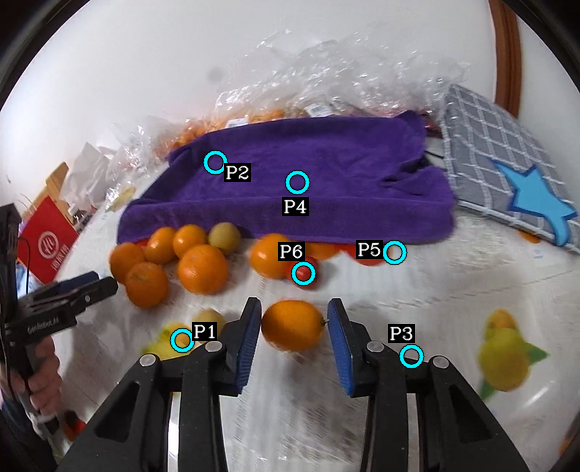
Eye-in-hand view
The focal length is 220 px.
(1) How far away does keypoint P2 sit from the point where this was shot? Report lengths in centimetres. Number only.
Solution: 31.4
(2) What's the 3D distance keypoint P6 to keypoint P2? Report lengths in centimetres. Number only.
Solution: 25.9
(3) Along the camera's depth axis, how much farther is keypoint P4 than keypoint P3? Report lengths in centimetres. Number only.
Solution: 12.7
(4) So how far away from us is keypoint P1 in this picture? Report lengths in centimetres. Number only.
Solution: 14.0
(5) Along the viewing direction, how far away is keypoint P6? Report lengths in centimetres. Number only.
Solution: 14.5
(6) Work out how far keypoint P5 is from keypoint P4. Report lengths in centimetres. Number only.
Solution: 12.9
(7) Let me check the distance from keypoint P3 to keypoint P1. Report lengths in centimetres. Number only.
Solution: 15.5
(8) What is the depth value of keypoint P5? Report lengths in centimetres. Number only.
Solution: 16.4
